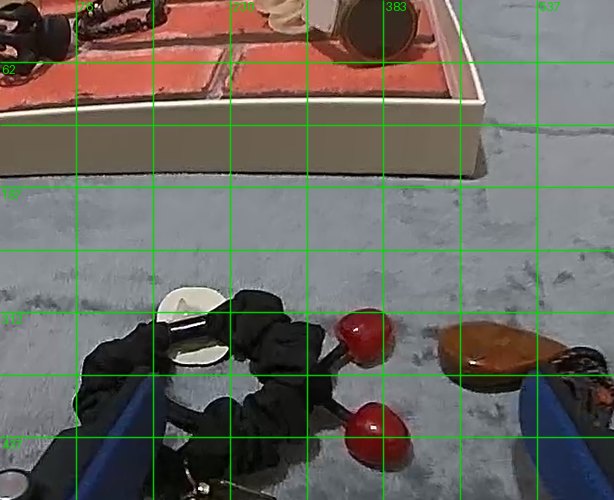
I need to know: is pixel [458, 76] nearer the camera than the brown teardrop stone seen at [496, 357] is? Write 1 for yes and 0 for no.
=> 0
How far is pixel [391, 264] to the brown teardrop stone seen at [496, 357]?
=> Approximately 5 cm.
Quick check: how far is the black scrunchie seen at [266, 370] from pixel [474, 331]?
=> They're about 6 cm apart.
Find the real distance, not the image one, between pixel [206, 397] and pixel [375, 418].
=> It comes to 5 cm.
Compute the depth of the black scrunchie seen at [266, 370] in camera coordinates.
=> About 14 cm.
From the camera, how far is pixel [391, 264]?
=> Close to 19 cm.
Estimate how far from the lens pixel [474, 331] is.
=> Maybe 16 cm.
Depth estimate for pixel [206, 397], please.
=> Somewhere near 15 cm.
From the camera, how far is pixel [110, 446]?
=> 9 cm.
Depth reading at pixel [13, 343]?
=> 17 cm from the camera.
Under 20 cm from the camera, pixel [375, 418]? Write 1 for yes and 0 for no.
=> 1
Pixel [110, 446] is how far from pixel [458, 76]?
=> approx 22 cm
